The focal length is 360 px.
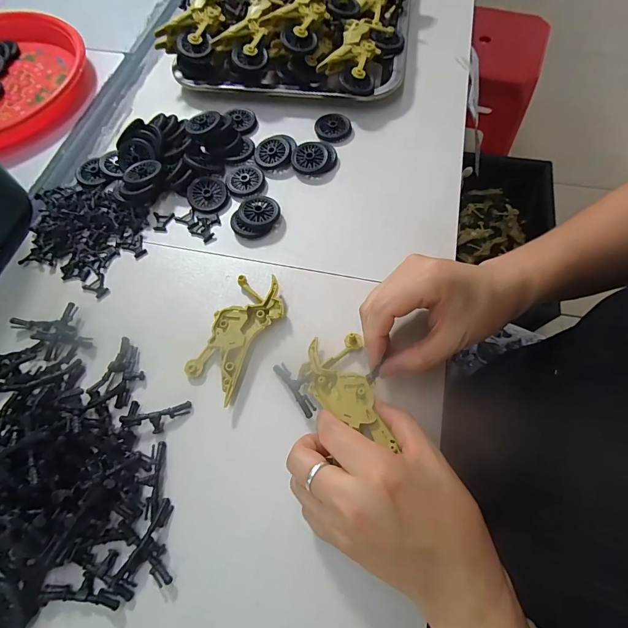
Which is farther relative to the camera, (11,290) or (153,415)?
(11,290)

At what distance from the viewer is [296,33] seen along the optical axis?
1.181ft

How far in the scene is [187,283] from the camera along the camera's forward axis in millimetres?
319

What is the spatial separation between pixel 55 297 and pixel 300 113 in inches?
12.22

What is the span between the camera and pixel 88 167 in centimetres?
37.1

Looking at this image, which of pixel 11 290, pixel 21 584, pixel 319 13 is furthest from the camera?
pixel 319 13

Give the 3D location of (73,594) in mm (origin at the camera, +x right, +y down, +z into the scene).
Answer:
(-147, 172, 219)

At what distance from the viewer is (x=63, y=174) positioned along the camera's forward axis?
37.7 cm

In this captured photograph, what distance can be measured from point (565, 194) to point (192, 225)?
1492 millimetres

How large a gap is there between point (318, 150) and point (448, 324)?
231mm

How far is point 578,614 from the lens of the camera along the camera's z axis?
0.30m

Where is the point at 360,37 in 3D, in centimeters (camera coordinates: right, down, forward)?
(5.0, -29.9, 38.7)

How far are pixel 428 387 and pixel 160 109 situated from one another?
0.42 m

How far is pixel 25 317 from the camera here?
0.30 metres

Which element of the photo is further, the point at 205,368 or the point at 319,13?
the point at 319,13

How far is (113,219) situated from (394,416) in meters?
0.30

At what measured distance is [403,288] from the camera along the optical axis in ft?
0.73

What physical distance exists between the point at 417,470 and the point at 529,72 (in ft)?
4.03

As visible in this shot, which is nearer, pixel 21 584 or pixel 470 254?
pixel 21 584

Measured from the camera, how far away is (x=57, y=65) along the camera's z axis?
45.4 centimetres

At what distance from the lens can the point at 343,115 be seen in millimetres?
391

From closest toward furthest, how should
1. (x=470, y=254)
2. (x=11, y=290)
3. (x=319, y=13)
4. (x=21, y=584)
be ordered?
1. (x=21, y=584)
2. (x=11, y=290)
3. (x=319, y=13)
4. (x=470, y=254)

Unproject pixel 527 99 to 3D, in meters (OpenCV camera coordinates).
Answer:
(0.528, -0.531, 0.884)
